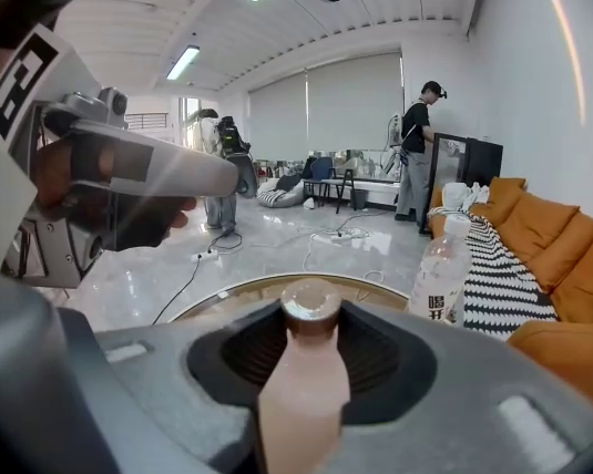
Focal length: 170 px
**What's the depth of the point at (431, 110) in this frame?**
roughly 1.49m

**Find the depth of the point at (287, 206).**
roughly 2.91m

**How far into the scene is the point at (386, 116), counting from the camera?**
roughly 2.06m

